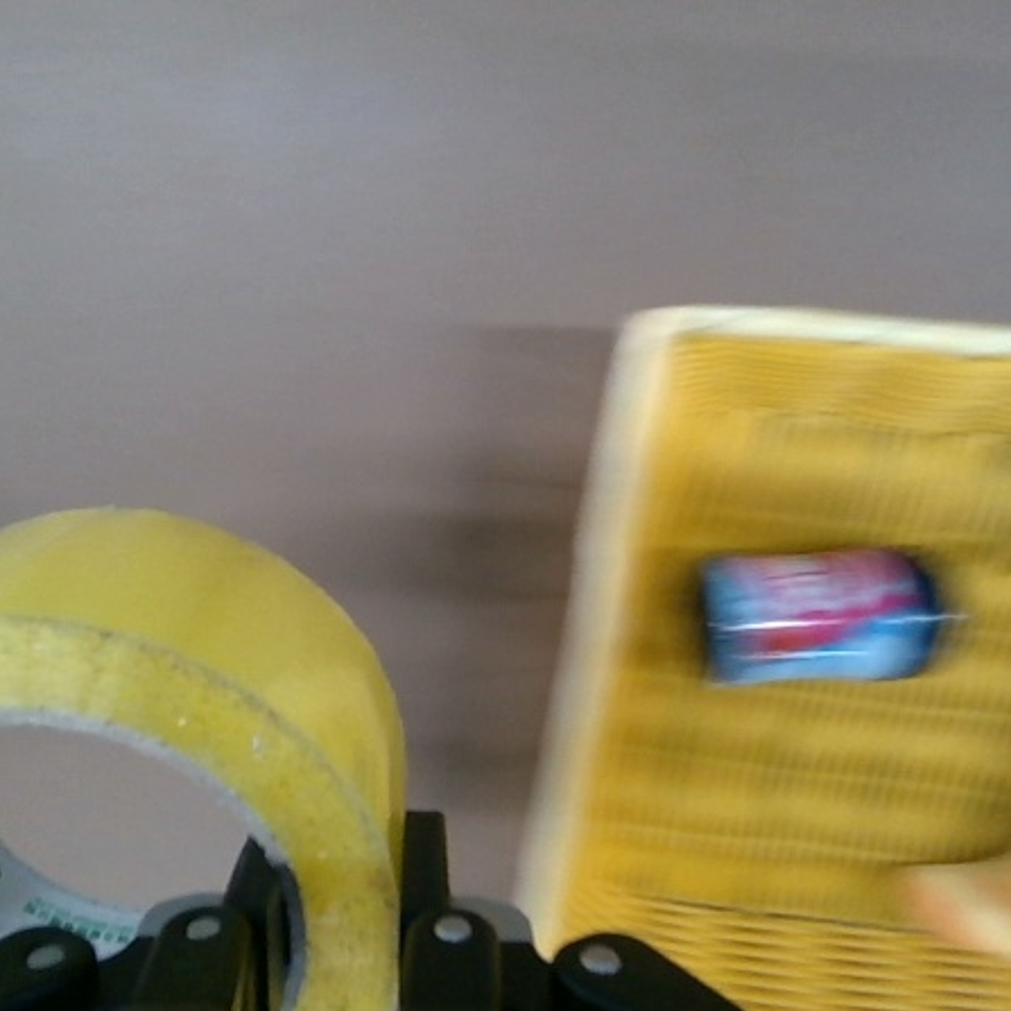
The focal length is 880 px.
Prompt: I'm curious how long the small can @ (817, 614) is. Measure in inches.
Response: About 3.1 in

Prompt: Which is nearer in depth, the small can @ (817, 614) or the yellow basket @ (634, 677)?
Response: The small can

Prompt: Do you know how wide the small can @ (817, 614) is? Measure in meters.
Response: About 0.044 m

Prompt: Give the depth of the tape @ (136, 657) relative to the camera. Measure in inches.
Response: About 4.3 in

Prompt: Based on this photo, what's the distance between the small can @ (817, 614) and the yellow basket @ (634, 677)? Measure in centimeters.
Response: About 7.8 cm

